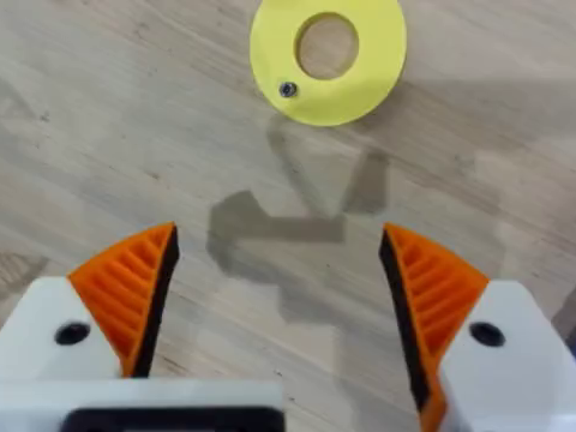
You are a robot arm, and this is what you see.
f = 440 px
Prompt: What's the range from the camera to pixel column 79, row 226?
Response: around 31.1 centimeters

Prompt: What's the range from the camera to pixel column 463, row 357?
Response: around 14.2 centimeters

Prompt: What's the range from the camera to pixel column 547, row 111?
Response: around 26.1 centimeters

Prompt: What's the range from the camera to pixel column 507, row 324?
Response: around 15.4 centimeters

